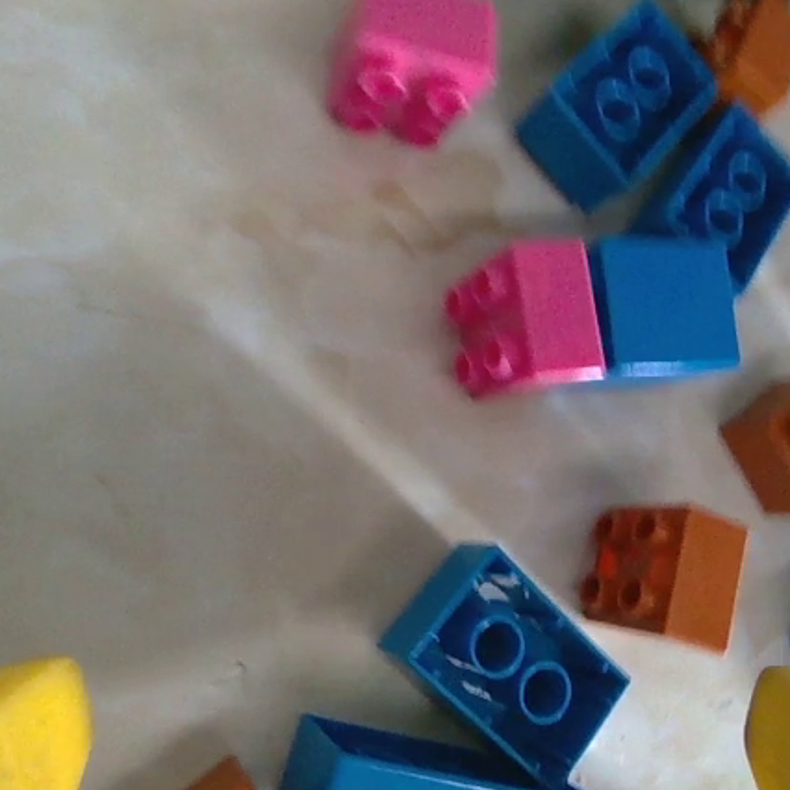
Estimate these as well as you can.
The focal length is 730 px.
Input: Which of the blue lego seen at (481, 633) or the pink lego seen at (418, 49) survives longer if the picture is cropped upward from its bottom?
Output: the pink lego
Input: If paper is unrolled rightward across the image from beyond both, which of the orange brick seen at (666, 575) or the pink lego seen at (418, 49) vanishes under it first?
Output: the pink lego
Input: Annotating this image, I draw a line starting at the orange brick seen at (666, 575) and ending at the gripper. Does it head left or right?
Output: left
